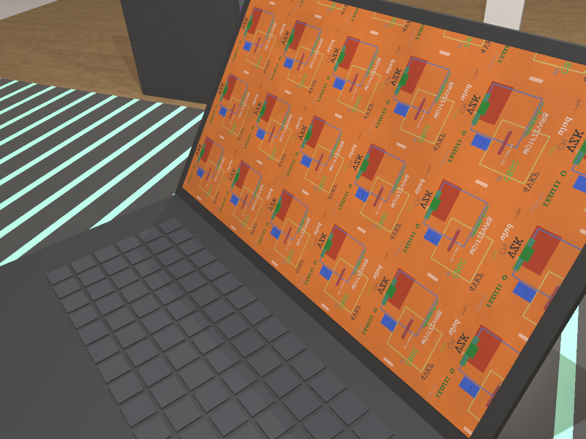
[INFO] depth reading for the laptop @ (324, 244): 350 millimeters
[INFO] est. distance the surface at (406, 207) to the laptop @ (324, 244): 67 millimeters
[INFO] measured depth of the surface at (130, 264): 408 millimeters
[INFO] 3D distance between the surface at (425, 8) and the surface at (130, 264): 3910 millimeters
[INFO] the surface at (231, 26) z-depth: 2318 millimeters
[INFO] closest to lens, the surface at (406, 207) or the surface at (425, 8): The surface at (406, 207)
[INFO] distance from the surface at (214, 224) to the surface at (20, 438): 209 millimeters
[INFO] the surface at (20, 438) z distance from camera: 291 millimeters
